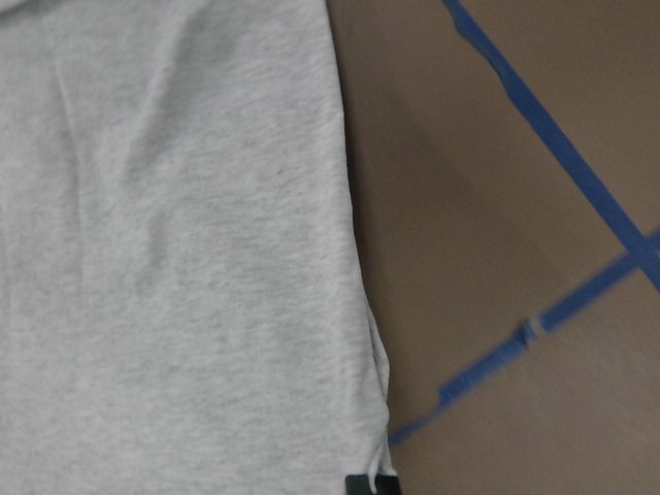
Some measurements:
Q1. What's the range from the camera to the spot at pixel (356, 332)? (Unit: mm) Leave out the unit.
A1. 224

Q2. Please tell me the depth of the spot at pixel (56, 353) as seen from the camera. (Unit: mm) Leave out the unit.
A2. 258

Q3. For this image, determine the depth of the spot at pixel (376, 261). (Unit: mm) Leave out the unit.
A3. 233

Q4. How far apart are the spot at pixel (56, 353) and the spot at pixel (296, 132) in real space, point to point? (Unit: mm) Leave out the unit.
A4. 176

